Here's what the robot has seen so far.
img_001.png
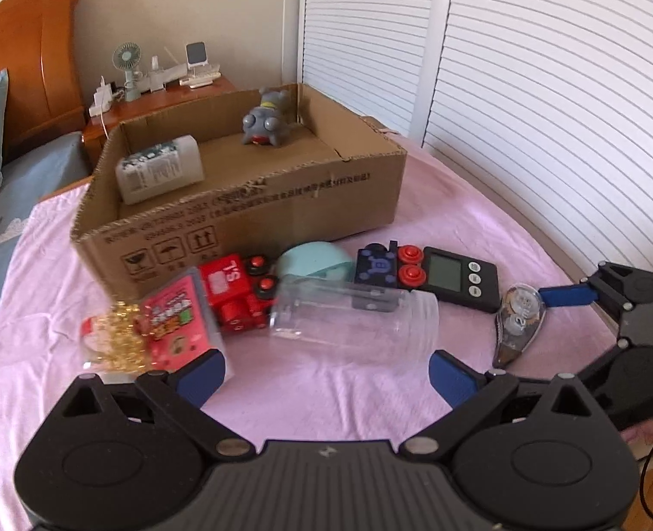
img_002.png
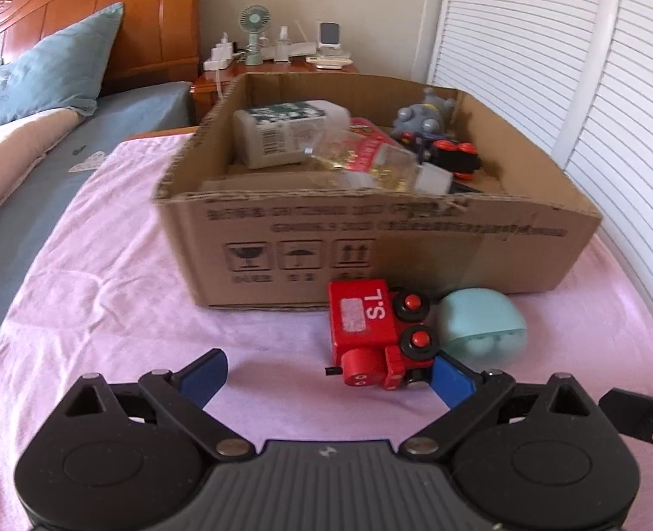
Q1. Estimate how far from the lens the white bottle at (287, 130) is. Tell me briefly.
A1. The depth is 21.8 cm.

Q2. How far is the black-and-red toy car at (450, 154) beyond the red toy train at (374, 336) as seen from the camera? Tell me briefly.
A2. I'd say 10.2 cm.

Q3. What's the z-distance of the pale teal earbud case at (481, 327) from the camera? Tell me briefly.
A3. The depth is 15.2 cm.

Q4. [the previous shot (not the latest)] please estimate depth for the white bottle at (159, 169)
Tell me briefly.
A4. 26.0 cm, roughly.

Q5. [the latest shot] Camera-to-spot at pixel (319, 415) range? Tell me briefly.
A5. Its depth is about 13.8 cm.

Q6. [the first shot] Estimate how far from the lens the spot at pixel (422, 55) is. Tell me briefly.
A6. Maybe 56.7 cm.

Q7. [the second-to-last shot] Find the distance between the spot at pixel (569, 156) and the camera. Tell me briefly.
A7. Around 36.3 cm.

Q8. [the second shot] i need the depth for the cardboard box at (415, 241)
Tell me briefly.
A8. Close to 14.7 cm.

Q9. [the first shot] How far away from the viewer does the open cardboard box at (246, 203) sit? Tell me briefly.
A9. Maybe 20.3 cm.

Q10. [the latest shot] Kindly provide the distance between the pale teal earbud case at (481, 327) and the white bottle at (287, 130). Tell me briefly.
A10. 18.3 cm

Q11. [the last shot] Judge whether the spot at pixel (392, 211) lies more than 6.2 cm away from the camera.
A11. yes

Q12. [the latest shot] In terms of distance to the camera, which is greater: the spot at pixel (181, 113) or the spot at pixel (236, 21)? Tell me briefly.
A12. The spot at pixel (236, 21) is further away.

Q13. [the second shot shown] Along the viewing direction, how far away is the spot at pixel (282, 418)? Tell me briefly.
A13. Approximately 13.7 cm.

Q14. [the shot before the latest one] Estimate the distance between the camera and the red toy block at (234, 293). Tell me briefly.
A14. Roughly 19.8 cm.

